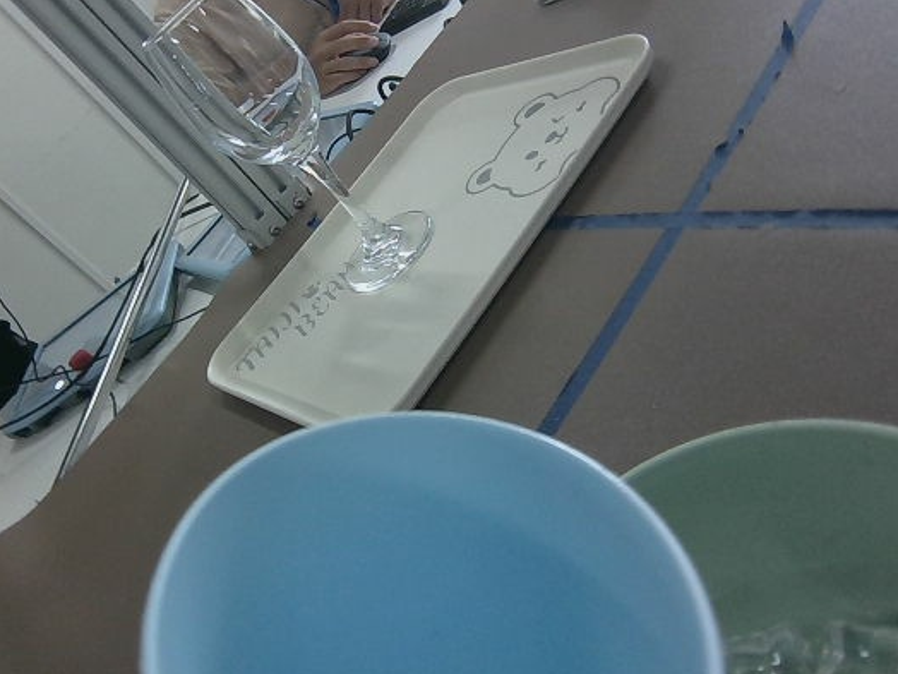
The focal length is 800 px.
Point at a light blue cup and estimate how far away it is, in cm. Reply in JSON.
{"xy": [309, 551], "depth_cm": 16.0}
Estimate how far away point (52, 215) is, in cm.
240.1
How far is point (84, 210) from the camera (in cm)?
245.2
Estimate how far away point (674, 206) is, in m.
0.379
